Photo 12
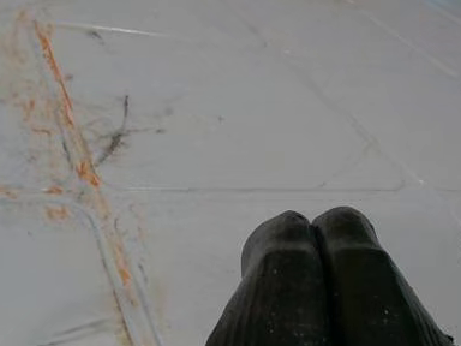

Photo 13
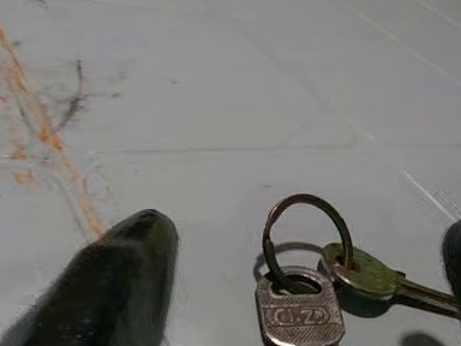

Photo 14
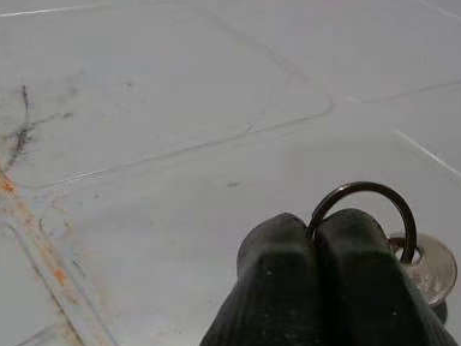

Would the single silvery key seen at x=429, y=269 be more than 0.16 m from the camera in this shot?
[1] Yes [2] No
[2] No
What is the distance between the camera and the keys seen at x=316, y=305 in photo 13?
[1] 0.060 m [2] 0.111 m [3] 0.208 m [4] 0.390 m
[2] 0.111 m
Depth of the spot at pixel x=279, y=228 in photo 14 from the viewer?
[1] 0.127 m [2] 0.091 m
[2] 0.091 m
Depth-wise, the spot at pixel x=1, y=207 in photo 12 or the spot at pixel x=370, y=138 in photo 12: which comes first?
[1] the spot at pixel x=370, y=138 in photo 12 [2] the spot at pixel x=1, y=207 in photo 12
[2] the spot at pixel x=1, y=207 in photo 12
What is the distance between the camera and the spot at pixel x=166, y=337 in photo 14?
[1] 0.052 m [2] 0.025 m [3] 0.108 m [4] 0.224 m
[3] 0.108 m
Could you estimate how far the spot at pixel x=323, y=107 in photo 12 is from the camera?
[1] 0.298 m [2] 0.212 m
[2] 0.212 m
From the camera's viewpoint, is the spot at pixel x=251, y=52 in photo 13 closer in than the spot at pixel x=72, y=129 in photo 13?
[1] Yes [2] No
[2] No
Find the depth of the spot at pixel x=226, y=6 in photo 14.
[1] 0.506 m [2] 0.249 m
[2] 0.249 m
